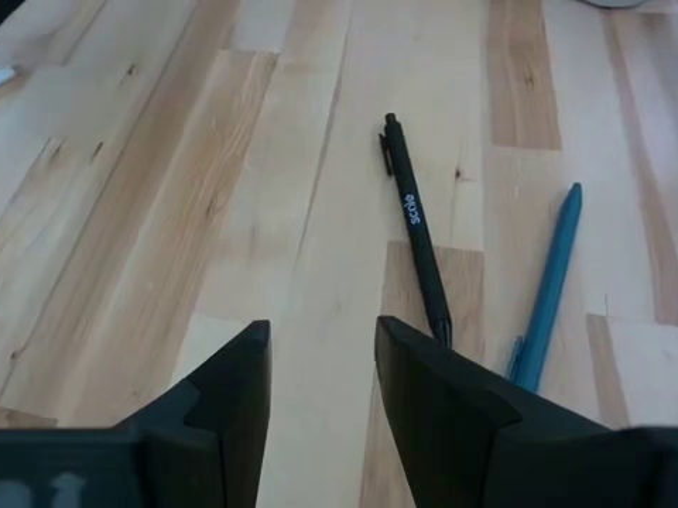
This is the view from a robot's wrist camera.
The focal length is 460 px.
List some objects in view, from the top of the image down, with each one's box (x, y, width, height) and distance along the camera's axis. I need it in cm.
- black pen: [380, 113, 72, 234]; 26.0 cm
- blue pen: [507, 183, 75, 209]; 19.0 cm

